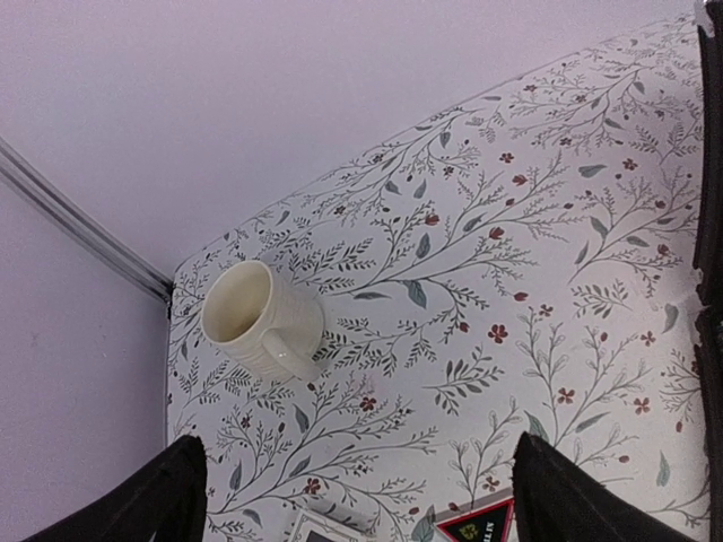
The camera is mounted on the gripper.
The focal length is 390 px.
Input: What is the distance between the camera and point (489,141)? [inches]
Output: About 17.0 in from the camera.
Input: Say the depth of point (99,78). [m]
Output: Approximately 0.349 m.
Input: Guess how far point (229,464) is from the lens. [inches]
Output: 13.6 in from the camera.
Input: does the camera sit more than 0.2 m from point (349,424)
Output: Yes
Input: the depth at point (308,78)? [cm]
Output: 43.0 cm or so.
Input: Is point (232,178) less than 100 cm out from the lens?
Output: Yes
